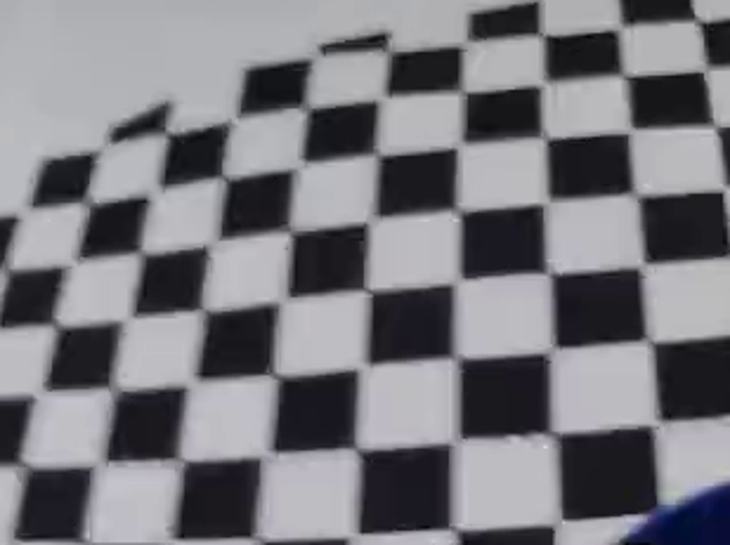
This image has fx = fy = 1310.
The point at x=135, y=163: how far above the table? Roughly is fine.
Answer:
It's 0cm up.
